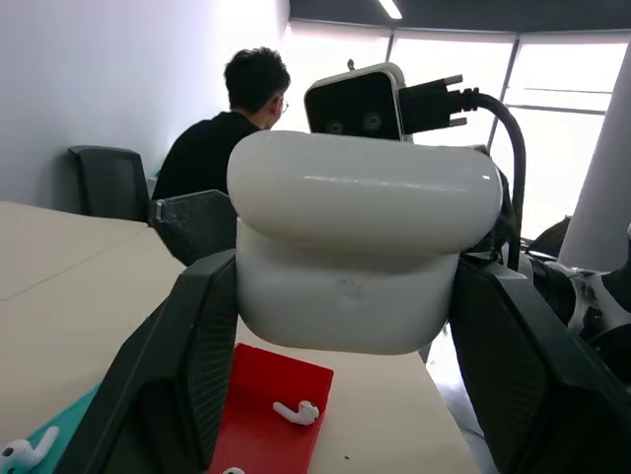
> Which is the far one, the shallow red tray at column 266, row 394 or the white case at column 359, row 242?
the shallow red tray
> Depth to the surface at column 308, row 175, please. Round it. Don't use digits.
seven centimetres
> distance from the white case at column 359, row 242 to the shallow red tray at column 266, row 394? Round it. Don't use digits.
twenty-four centimetres
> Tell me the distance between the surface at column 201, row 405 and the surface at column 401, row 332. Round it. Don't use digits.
four centimetres
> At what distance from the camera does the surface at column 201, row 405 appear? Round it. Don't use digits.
seven centimetres
